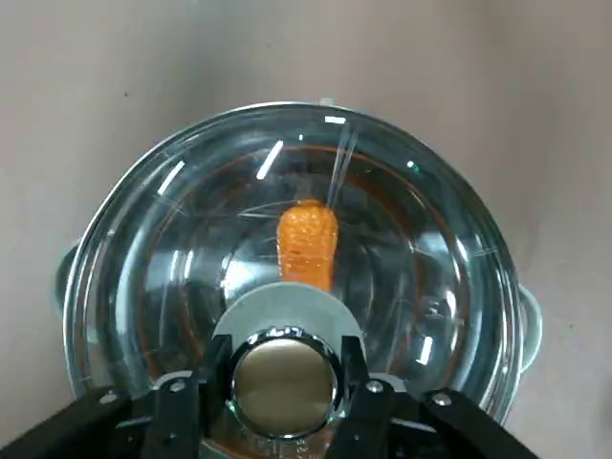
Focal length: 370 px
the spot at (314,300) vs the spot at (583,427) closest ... The spot at (314,300).
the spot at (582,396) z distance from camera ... 36.8 cm.
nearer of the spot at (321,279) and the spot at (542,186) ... The spot at (321,279).
